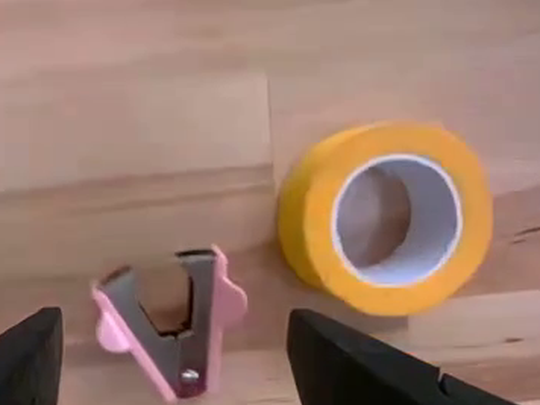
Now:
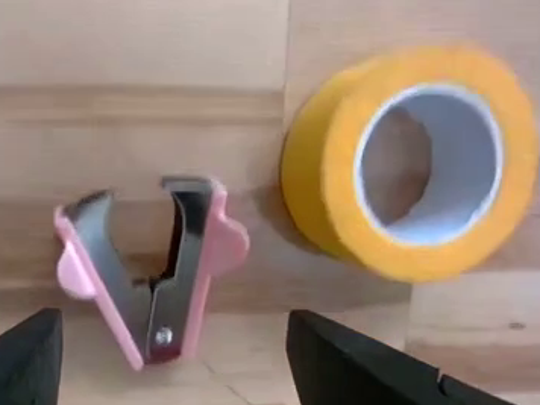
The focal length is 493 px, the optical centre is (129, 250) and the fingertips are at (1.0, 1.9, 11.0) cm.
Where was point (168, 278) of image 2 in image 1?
[188, 329]
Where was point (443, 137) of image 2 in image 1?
[415, 188]
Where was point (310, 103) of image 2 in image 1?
[294, 173]
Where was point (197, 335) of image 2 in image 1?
[218, 373]
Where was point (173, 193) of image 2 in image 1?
[185, 264]
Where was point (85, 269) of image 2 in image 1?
[119, 327]
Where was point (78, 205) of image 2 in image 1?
[107, 280]
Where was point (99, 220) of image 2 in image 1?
[126, 289]
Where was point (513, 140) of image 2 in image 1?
[467, 191]
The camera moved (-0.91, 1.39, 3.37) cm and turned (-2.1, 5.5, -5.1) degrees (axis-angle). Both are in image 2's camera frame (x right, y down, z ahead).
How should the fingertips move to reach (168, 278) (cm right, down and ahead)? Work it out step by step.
In image 1: (188, 329)
Lens distortion: small
Without the rotation = (188, 329) rotated by (2.1, -5.5, 5.1) degrees = (134, 313)
Parallax in y = 313 - 278 = 35 px
Pixels from centre = 313 - 250 = 63 px
Depth = (focal length · move down - pixels from centre · move ahead) / parallax = (493 · 1.39 - 63 · 3.37) / 35 = (685.27 - 212.31) / 35 = 472.96 / 35 = 13.5 cm
Right of the camera = (x - centre x) · depth / focal length = (168 - 129) · 13.5 / 493 = 1.1 cm
Down from the camera = (y - centre y) · depth / focal length = (278 - 250) · 13.5 / 493 = 0.8 cm
Offset = (right, down, depth) - fingertips = (1.1, 0.8, 13.5) - (1.0, 1.9, 11.0) = (0.1, -1.1, 2.5) cm
If I closed now, would that point be between the fingertips? no
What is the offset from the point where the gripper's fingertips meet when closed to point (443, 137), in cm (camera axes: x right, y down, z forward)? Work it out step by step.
In image 1: (415, 188)
Lens distortion: small
Without the rotation = (415, 188) rotated by (2.1, -5.5, 5.1) degrees = (361, 196)
Parallax in x = 361 - 443 = -82 px
Pixels from centre = 361 - 129 = 232 px
Depth = (focal length · move right - pixels from centre · move ahead) / parallax = (493 · (-0.91) - 232 · 3.37) / (-82) = (-448.63 - 781.84) / (-82) = -1230.47 / (-82) = 15.0 cm
Right of the camera ≈ 9.7 cm
Down from the camera ≈ -3.5 cm
Offset = (right, down, depth) - fingertips = (9.7, -3.5, 15.0) - (1.0, 1.9, 11.0) = (8.7, -5.4, 4.0) cm
If I closed now, would that point be between the fingertips? no
